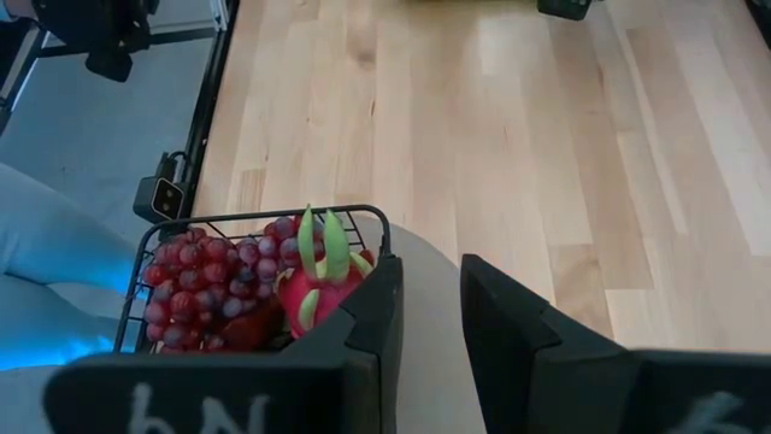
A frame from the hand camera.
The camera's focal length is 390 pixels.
what sideways move puts the gripper in line with the dragon fruit at [316, 280] in mm? Format: JSON Count right as positive.
Answer: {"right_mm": -62}
With 110 millimeters more along my pointing direction, would I still be short of the dragon fruit at [316, 280]? Format: JSON
Answer: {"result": true}
